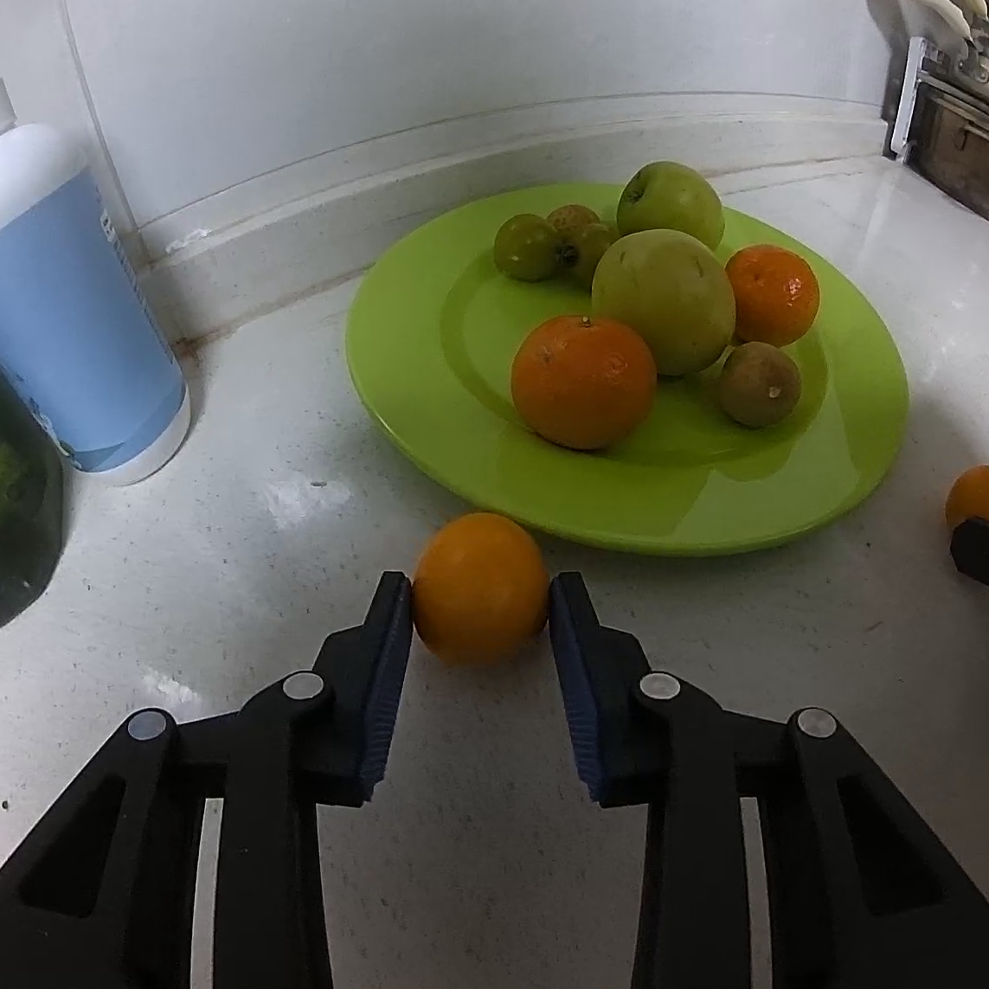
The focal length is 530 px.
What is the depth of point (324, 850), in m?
0.10
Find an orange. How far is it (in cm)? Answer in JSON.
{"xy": [480, 587], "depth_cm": 10.8}
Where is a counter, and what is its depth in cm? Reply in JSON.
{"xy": [227, 523], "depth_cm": 15.9}
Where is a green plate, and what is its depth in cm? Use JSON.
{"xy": [401, 419], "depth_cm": 15.5}
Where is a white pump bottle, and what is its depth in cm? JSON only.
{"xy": [54, 298], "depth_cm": 11.3}
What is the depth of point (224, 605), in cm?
14.0
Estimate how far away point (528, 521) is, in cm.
12.9
